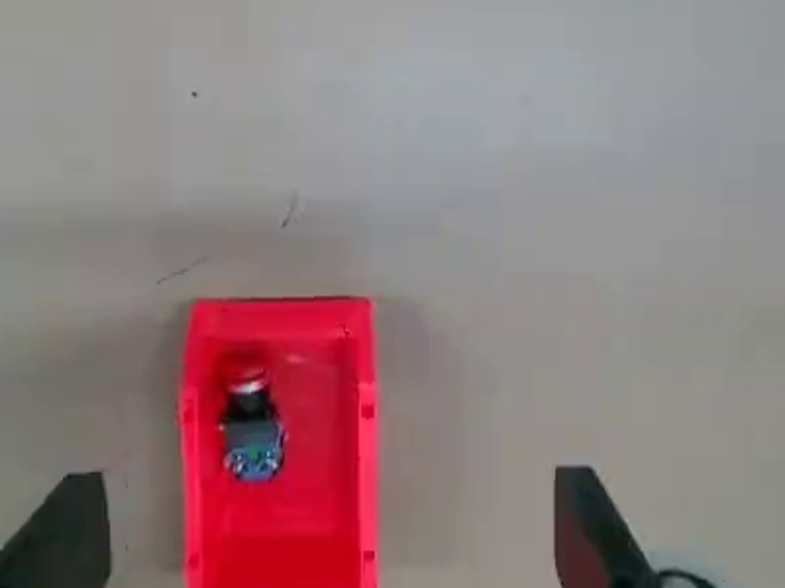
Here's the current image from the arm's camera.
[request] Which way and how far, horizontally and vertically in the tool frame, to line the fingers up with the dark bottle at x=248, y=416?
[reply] 3 inches to the left, 4 inches down
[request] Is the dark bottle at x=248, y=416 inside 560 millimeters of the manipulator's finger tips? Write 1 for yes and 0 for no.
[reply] 1
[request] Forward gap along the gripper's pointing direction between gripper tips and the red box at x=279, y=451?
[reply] Roughly 12 inches
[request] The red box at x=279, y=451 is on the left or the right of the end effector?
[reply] Left
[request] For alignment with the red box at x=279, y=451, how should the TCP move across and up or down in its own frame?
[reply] 2 inches to the left, 5 inches down
